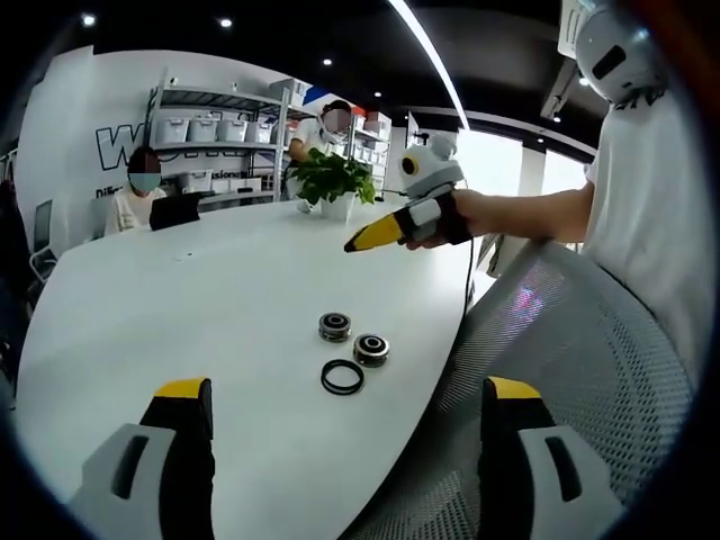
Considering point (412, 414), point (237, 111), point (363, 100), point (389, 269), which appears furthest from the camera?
point (363, 100)

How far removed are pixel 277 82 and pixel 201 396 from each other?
3380mm

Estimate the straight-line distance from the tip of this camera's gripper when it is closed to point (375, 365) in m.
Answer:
0.15

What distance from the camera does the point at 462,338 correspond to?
35.9 centimetres

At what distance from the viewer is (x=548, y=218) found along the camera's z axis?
10.02 inches

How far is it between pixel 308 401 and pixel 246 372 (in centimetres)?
7.6

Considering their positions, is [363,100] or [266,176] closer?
[266,176]

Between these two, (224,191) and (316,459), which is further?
(224,191)

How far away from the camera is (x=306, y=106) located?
3055 millimetres

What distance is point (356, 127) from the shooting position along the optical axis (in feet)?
11.56

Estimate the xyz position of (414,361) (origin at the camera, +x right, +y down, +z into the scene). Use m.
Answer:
(0.073, 0.108, 0.271)

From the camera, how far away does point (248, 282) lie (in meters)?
0.41

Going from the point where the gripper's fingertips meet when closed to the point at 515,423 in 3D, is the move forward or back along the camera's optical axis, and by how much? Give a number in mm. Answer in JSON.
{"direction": "back", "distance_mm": 56}

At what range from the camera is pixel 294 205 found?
1275 millimetres

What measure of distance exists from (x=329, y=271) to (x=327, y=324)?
0.21m

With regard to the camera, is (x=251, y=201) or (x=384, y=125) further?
(x=384, y=125)

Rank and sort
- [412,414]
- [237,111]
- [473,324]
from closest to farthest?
1. [412,414]
2. [473,324]
3. [237,111]

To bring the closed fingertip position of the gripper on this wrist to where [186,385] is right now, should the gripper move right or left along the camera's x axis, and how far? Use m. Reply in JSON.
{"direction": "left", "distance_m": 0.076}

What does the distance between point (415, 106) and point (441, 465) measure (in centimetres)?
563.0

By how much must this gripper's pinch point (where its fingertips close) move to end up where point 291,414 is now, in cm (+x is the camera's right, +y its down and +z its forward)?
(-6.2, 7.1, 7.1)

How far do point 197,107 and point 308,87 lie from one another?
188.0 cm

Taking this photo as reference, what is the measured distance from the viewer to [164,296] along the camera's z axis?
1.035 feet

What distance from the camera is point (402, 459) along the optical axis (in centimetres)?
15.9

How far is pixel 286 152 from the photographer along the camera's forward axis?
274.2 centimetres

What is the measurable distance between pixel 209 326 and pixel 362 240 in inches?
9.30

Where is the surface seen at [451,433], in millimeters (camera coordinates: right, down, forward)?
(96, 159, 182)

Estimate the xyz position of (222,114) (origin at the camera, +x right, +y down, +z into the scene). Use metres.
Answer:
(-1.571, -1.884, 2.015)
